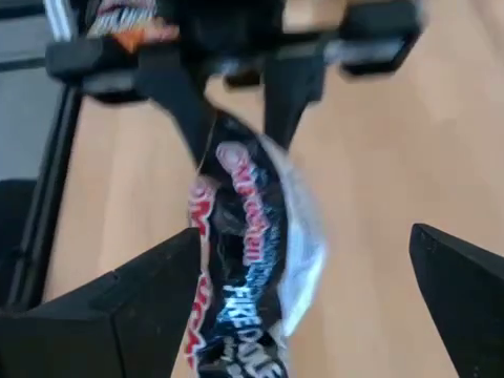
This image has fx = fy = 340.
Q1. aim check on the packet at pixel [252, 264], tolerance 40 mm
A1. Yes.

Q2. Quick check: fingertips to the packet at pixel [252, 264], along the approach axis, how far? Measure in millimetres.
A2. 14 mm.

